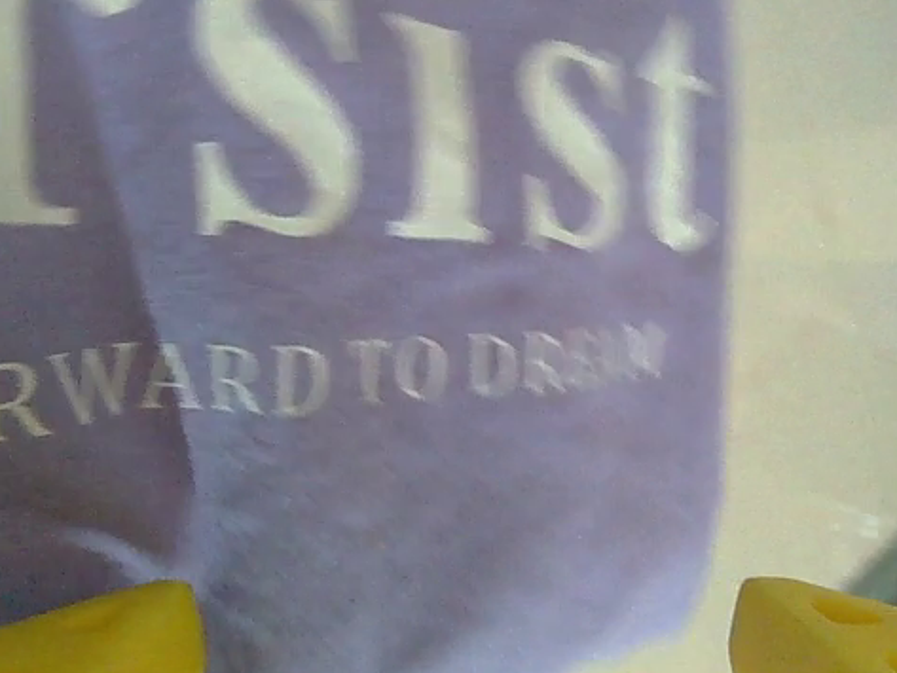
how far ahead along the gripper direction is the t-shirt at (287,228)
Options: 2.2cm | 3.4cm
3.4cm
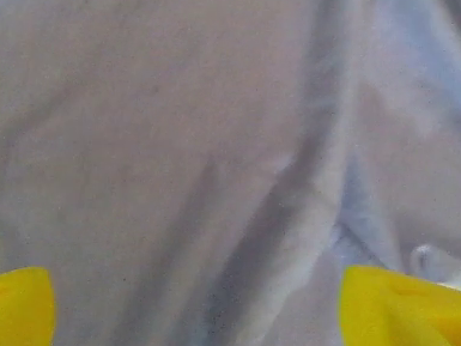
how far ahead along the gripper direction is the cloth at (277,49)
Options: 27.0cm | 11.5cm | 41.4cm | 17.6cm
11.5cm
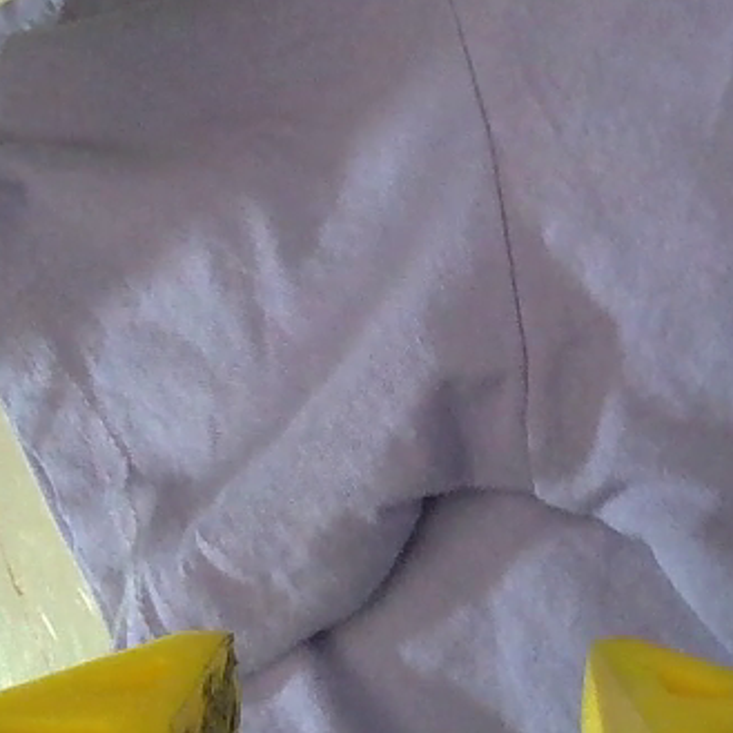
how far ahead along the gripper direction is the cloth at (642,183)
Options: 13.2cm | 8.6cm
8.6cm
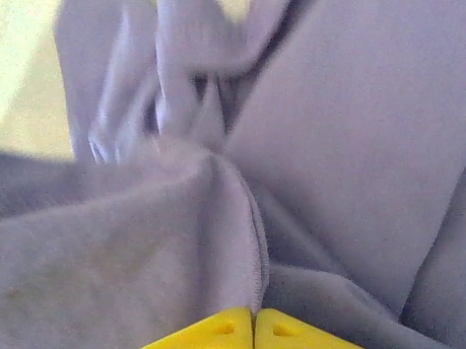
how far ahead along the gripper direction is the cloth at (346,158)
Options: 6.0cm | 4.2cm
6.0cm
